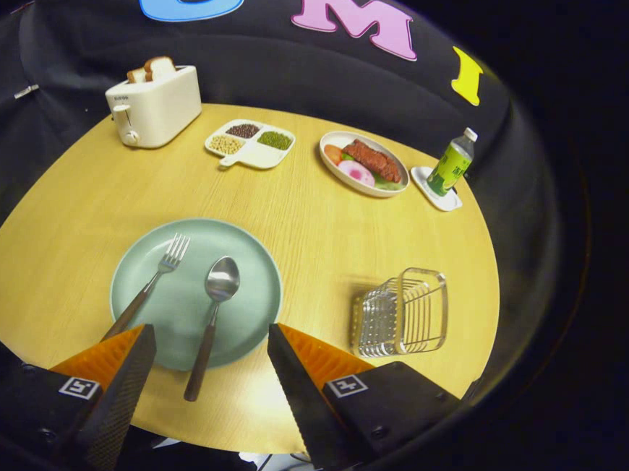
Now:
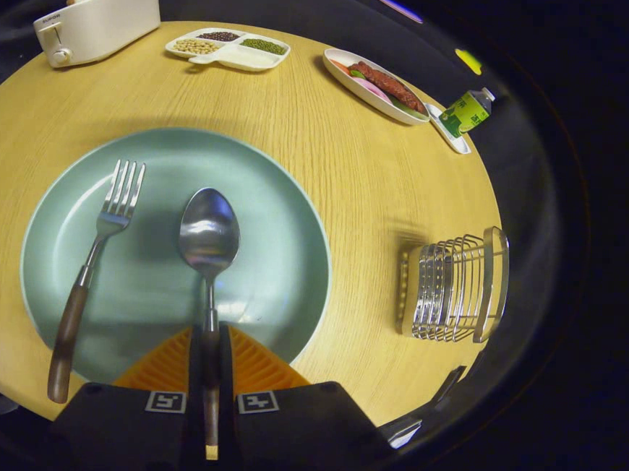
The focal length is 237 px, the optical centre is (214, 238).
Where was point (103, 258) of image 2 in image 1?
[156, 285]
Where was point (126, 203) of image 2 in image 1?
[177, 257]
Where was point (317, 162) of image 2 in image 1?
[294, 239]
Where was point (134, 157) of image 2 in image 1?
[184, 232]
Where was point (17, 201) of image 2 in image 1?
[103, 246]
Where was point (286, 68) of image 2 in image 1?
[289, 162]
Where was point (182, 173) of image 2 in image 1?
[208, 244]
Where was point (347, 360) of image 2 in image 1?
hidden
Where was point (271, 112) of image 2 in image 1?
[269, 204]
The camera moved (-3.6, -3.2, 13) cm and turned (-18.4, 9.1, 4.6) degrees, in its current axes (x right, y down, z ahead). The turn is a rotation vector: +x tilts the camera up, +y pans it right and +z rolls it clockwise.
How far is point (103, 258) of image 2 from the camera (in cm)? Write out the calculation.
In image 1: (156, 285)
Lens distortion: too large to triangulate
Depth: about 15.4 cm
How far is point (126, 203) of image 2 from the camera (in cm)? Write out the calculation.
In image 1: (177, 257)
Lens distortion: too large to triangulate
Depth: about 16.2 cm
